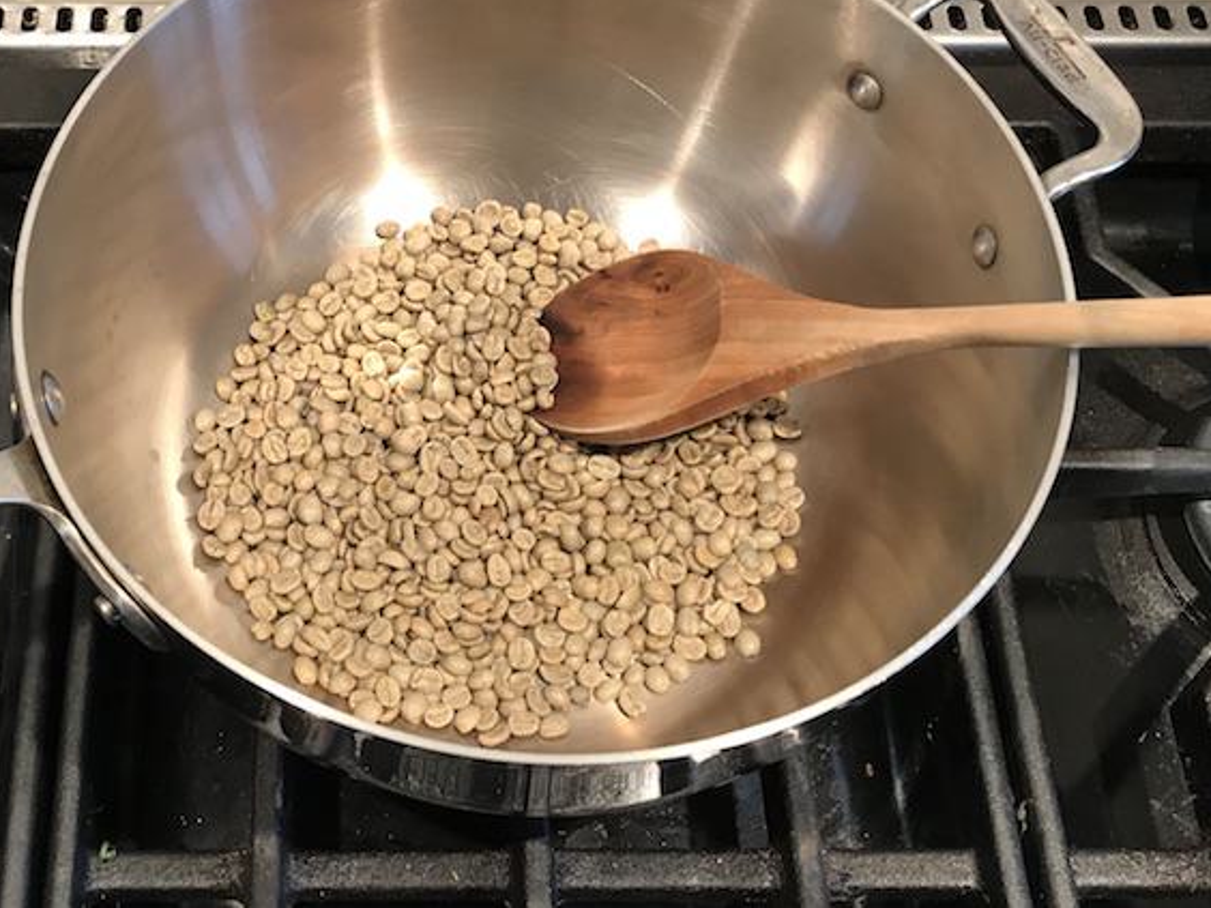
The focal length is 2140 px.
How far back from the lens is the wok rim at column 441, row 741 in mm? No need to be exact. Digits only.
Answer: 612
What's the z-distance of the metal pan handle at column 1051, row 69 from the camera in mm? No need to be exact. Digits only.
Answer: 725
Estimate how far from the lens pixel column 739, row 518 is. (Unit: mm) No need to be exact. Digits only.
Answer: 764
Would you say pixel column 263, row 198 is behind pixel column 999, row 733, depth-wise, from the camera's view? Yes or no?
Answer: Yes
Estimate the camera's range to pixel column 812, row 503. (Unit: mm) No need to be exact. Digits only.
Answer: 782
